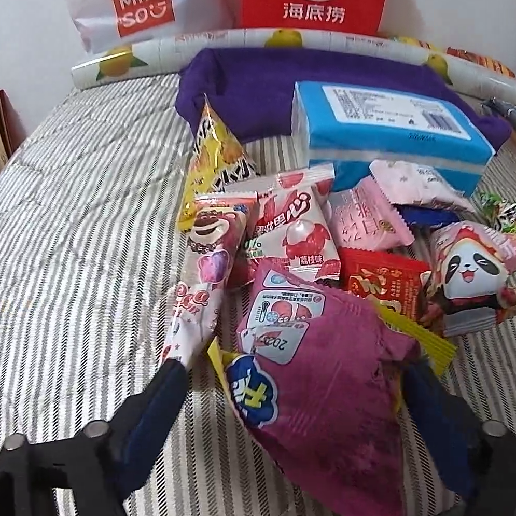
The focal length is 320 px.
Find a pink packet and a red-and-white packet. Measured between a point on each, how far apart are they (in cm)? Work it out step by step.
Pink packet: pixel (365, 221), depth ≈ 17.9 cm
Red-and-white packet: pixel (221, 219), depth ≈ 16.9 cm
Difference across the image ≈ 8.1 cm
Depth difference = 17.9 - 16.9 = 1.0 cm
Distance = √(difference across the image² + depth difference²) = √(8.1² + 1.0²) = 8.2 cm
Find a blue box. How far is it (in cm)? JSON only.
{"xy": [345, 125], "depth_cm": 19.3}
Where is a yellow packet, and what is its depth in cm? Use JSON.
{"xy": [221, 162], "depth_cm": 18.7}
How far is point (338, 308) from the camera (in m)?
0.12
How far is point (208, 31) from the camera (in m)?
0.34
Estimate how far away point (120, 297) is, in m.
0.17
